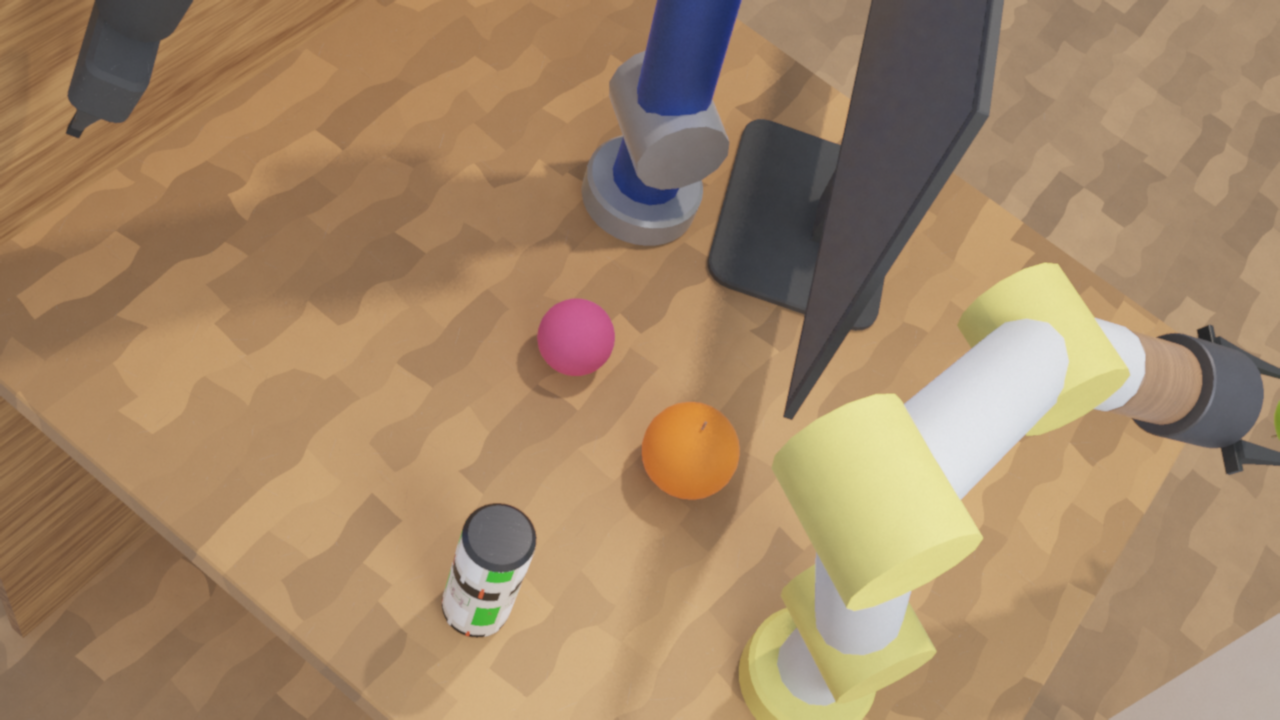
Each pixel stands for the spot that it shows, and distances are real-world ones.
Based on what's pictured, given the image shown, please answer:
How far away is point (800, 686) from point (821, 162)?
0.57 m

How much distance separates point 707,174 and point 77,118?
531 millimetres

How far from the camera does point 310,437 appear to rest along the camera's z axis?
44.58 inches

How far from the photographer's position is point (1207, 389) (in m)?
0.99

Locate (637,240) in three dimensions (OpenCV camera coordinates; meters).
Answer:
(-0.002, -0.111, 1.303)

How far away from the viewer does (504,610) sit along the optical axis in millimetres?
1040

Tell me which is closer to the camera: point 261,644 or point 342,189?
point 342,189

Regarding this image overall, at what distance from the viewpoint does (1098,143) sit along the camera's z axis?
2609 mm

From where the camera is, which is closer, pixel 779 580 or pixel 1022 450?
pixel 779 580

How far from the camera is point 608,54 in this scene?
4.711ft

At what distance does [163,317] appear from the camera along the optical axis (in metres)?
1.16

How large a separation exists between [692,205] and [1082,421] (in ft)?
1.38

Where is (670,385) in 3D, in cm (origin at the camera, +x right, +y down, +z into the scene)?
(2.7, 2.3, 123.9)

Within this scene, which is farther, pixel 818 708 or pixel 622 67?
pixel 622 67

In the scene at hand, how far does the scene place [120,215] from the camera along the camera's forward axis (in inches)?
47.31

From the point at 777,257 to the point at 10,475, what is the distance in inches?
31.57

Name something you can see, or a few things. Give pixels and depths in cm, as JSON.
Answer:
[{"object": "monitor", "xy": [875, 181], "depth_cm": 106.2}]

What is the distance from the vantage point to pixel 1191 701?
5.403 ft
